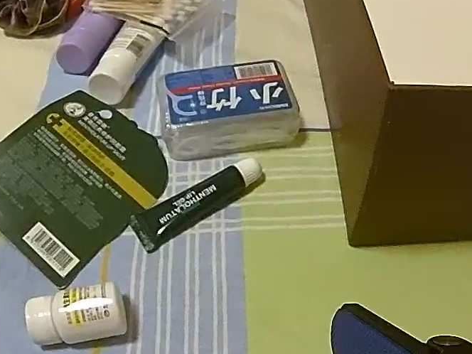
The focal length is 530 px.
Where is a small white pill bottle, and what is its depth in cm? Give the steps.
Location: (87, 312)
Edges: (71, 288), (80, 342)
Span in the image = √((80 − 71)² + (342 − 288)²) = 55 px
Real span ≈ 2.7 cm
Depth = focal length × real span / span in the image = 530 × 2.7 / 55 = 26.0 cm
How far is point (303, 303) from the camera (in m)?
0.263
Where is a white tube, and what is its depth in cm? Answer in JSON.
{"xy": [122, 62], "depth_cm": 36.4}
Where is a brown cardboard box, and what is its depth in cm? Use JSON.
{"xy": [453, 46], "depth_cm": 36.7}
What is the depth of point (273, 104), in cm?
31.5
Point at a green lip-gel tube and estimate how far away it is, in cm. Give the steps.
Location: (209, 197)
Edges: (138, 236), (258, 163)
Span in the image = √((258 − 138)² + (236 − 163)²) = 140 px
Real span ≈ 8.2 cm
Depth = focal length × real span / span in the image = 530 × 8.2 / 140 = 31.0 cm
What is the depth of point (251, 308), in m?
0.266
